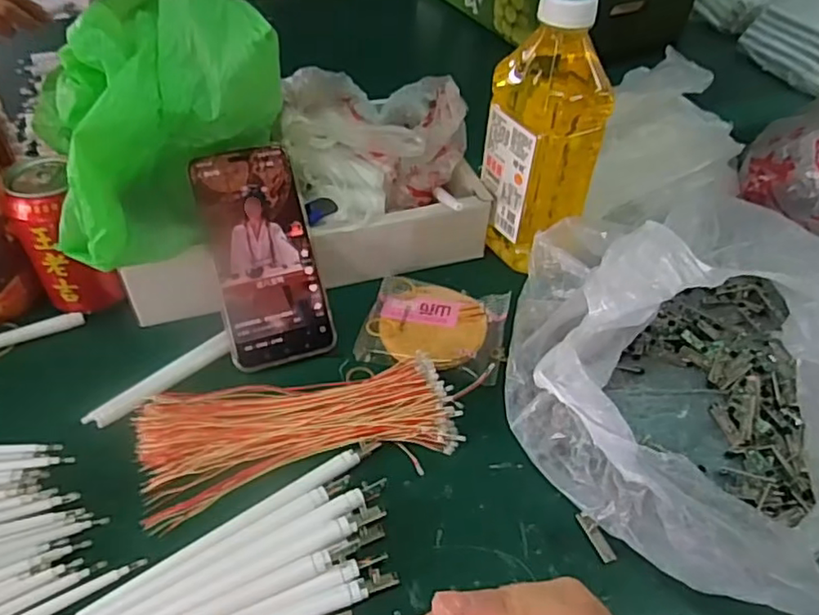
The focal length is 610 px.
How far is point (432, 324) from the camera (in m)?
0.475
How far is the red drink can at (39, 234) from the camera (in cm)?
47.0
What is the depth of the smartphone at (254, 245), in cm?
45.6
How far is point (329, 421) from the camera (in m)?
0.397
